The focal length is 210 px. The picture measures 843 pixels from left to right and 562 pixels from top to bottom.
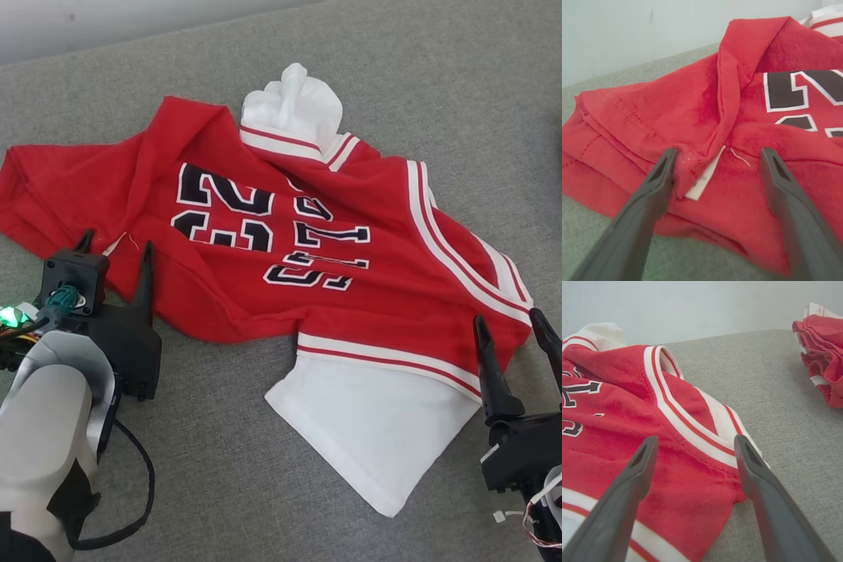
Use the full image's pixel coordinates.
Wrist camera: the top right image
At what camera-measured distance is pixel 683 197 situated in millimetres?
105

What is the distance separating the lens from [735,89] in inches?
5.55

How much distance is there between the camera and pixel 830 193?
0.095m

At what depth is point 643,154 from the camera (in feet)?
0.407

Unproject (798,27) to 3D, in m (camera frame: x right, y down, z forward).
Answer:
(0.078, -0.092, 0.162)

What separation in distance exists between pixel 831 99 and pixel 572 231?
0.174 metres

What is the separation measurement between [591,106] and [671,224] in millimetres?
96

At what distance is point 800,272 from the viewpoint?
61 mm

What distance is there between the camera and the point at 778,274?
0.079 meters

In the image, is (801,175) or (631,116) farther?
(631,116)

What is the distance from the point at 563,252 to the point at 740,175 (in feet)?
0.298

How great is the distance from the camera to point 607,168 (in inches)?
4.83

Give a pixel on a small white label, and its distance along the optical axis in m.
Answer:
(701, 182), 0.112 m

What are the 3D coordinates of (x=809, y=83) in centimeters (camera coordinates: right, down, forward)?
(7.7, -4.1, 14.3)

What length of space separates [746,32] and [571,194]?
0.167 m

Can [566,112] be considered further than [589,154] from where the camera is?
Yes

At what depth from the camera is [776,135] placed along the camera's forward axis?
122 millimetres

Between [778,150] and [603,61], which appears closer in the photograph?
[778,150]
